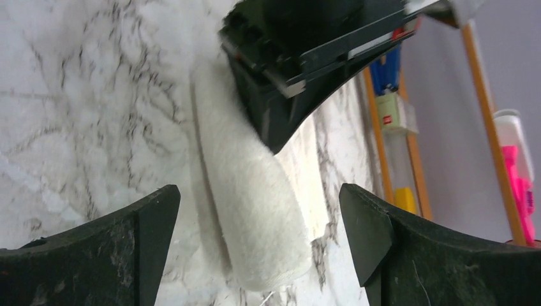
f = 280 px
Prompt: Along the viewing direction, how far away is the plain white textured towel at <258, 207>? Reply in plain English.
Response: The plain white textured towel at <258, 207> has a depth from the camera of 17.6 centimeters.

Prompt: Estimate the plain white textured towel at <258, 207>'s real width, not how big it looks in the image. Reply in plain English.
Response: Measured across, the plain white textured towel at <258, 207> comes to 5.0 centimeters.

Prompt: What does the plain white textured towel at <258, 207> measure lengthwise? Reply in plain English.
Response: The longest measurement of the plain white textured towel at <258, 207> is around 15.7 centimeters.

